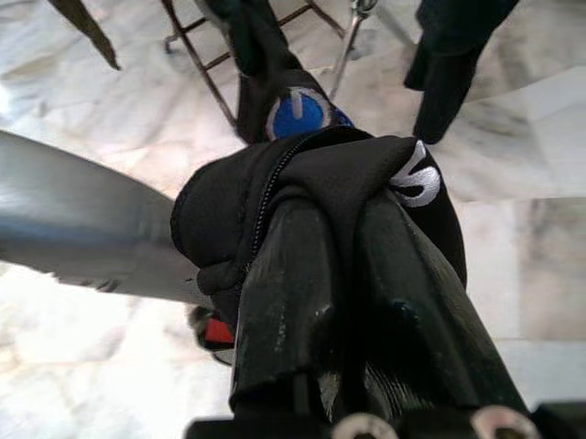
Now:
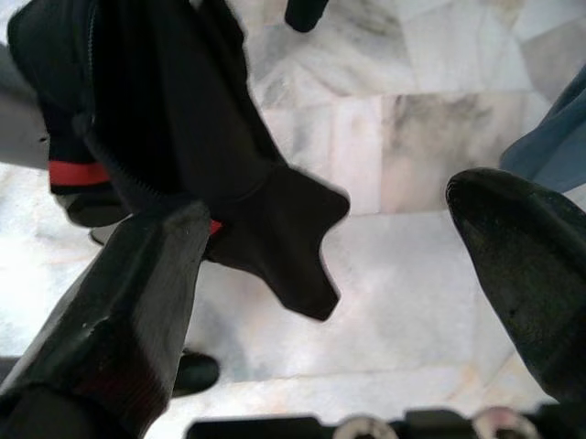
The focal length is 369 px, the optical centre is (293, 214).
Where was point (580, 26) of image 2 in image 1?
out of view
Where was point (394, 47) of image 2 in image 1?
[524, 147]
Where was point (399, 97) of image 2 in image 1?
[536, 201]
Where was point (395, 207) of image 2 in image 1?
[541, 332]
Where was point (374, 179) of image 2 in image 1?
[512, 296]
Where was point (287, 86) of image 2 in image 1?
hidden
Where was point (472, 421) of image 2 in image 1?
on the gripper
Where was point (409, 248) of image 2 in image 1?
[568, 388]
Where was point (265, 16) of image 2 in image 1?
[383, 125]
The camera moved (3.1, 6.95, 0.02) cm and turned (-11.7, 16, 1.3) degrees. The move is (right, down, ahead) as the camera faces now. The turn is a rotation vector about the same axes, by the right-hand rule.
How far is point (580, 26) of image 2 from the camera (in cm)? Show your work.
Same point in image 1: out of view, so can't triangulate
Estimated depth: about 92.5 cm
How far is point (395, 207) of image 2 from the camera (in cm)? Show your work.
Same point in image 1: (541, 332)
Lens distortion: small
Corrected for the turn = (541, 332) rotated by (11.7, -16, -1.3) degrees = (407, 240)
Disparity in y = 240 - 207 = 33 px
Pixels from centre = 240 - 214 = 26 px
Depth = (focal length * move down - pixels from centre * move ahead) / disparity = (369 * 6.95 - 26 * 0.02) / 33 = (2564.55 - 0.52) / 33 = 2564.03 / 33 = 77.7 cm
